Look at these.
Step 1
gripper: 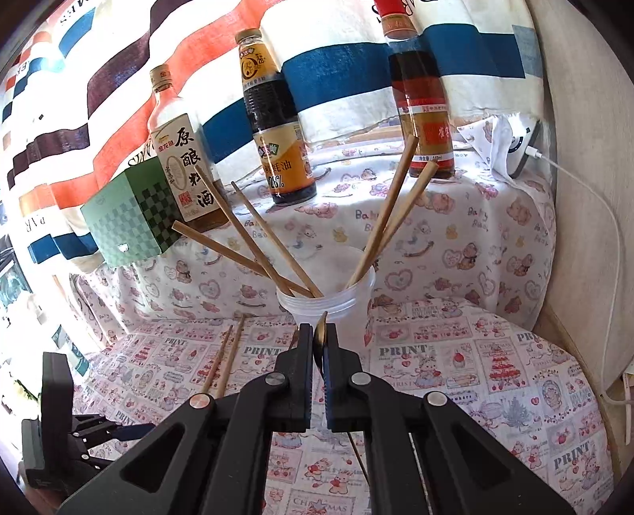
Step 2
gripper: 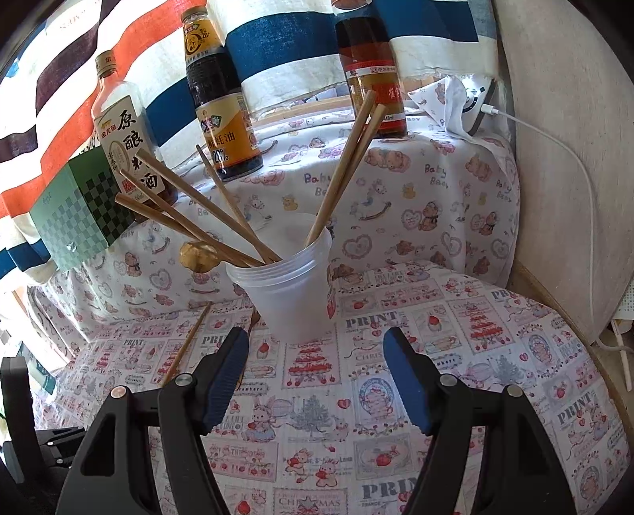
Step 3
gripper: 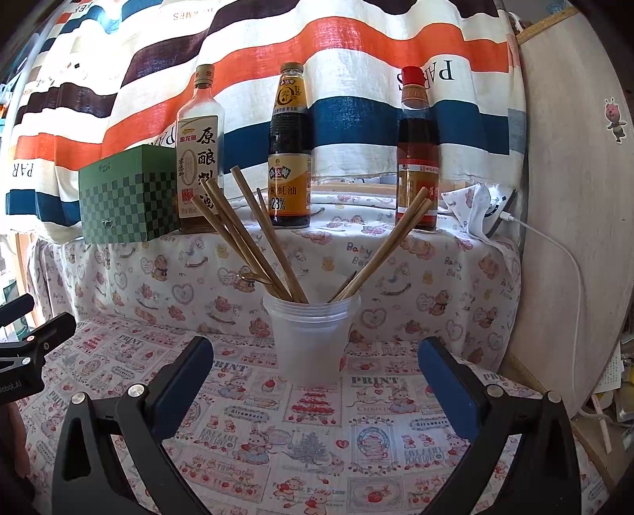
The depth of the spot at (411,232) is 0.30 m.
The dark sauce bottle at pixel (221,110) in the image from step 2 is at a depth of 0.22 m.
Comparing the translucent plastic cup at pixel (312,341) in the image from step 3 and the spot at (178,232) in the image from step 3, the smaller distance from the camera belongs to the translucent plastic cup at pixel (312,341) in the image from step 3.
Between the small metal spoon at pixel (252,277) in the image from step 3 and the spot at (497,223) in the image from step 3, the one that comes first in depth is the small metal spoon at pixel (252,277) in the image from step 3.
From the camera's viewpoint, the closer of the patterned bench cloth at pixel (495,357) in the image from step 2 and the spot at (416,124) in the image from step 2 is the patterned bench cloth at pixel (495,357) in the image from step 2.
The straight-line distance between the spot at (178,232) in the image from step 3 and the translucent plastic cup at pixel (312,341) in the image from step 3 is 0.24 m.
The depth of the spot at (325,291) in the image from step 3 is 0.29 m.
